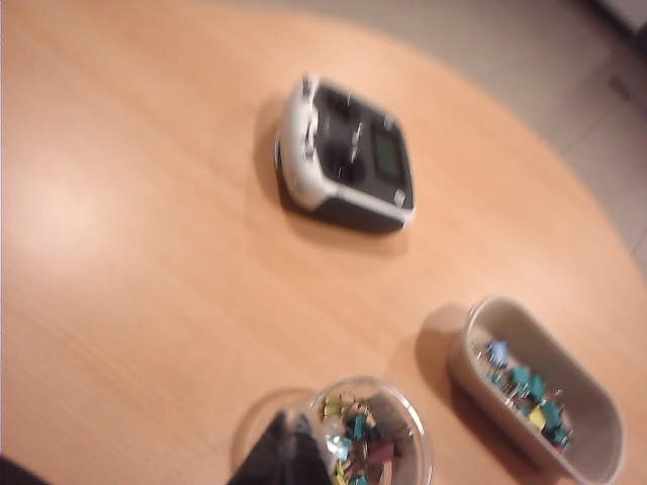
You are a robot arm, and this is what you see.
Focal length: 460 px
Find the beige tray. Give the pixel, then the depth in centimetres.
(596,425), 45cm
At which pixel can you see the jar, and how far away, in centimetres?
(373,438), 35cm
